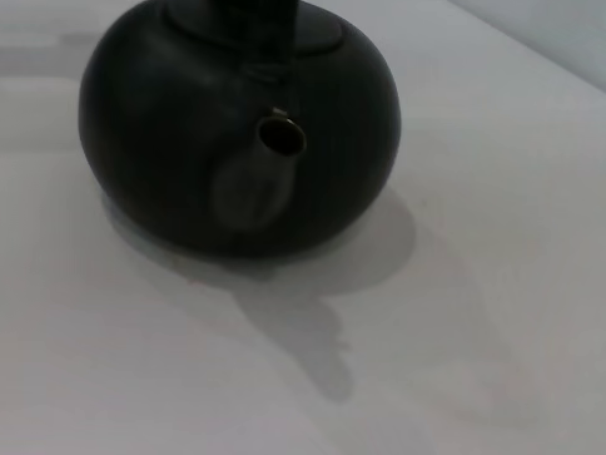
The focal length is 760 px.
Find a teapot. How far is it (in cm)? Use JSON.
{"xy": [169, 132], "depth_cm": 27.0}
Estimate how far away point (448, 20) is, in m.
0.628
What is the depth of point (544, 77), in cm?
53.8
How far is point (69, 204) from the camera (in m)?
0.334
